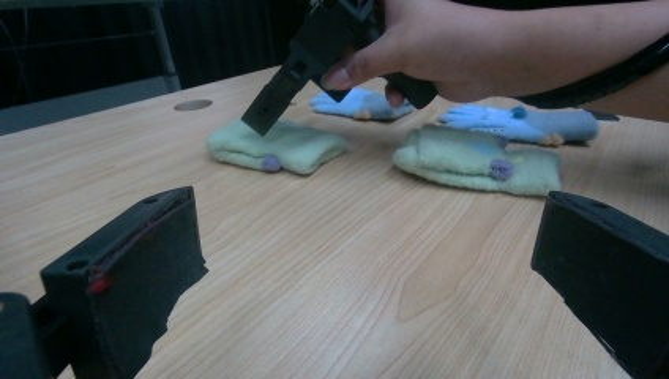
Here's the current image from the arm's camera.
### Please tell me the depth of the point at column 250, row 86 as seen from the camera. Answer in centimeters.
I'd say 53.1 cm.

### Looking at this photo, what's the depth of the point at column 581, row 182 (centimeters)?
25.3 cm.

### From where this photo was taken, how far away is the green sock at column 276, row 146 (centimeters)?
Somewhere near 28.5 cm.

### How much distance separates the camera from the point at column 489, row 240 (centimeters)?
Roughly 20.1 cm.

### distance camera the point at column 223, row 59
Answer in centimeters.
Approximately 124.9 cm.

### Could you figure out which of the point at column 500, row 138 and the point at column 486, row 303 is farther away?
I'd go with the point at column 500, row 138.

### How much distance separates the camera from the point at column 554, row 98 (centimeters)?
Approximately 23.1 cm.

